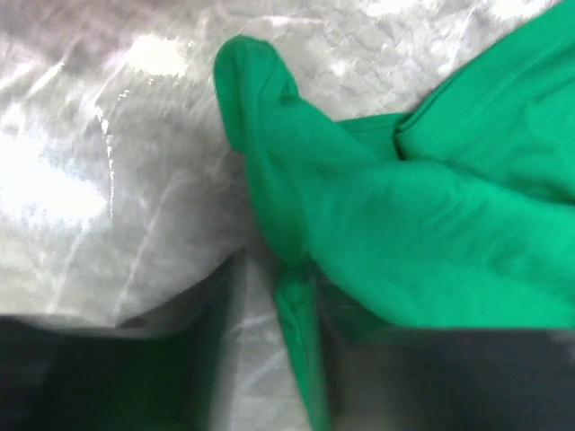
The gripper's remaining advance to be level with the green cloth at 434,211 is 1.2 in.
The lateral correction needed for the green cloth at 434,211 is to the right.
